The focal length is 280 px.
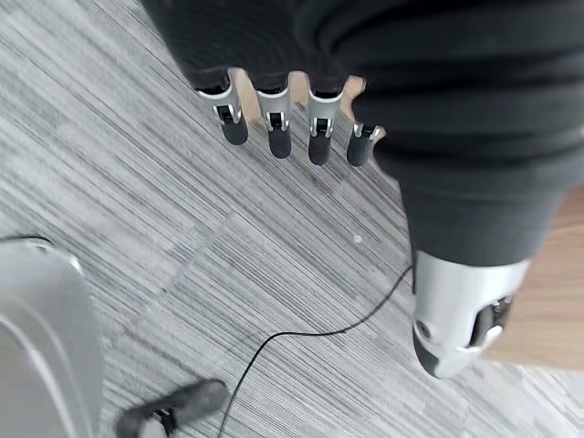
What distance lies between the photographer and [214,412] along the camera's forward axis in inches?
22.22

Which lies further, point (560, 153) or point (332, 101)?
point (332, 101)

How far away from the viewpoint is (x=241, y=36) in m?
0.069

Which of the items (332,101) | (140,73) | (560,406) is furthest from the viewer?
(560,406)

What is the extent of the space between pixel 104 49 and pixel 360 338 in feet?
2.982

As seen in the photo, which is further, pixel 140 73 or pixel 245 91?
pixel 140 73

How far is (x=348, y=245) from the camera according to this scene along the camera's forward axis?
80.7cm

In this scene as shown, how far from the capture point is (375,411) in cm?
72.3

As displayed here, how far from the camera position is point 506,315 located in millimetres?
77

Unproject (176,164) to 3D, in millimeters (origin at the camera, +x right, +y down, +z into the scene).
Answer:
(-272, -157, 639)

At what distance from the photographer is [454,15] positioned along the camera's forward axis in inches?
1.69

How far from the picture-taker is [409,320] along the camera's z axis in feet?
2.782

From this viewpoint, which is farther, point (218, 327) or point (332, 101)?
point (218, 327)

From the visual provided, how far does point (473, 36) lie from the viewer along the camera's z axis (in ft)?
0.141

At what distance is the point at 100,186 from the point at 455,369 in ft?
2.160

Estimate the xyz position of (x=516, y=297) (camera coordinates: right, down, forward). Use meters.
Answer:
(0.655, 0.188, 0.860)

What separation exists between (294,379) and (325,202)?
1.503 ft

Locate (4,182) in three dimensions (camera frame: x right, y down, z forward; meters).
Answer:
(-0.517, -0.092, 0.499)

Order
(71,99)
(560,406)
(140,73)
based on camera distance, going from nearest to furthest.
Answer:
(71,99) < (140,73) < (560,406)

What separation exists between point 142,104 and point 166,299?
431mm

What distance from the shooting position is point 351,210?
846 mm

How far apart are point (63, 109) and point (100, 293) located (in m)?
0.371
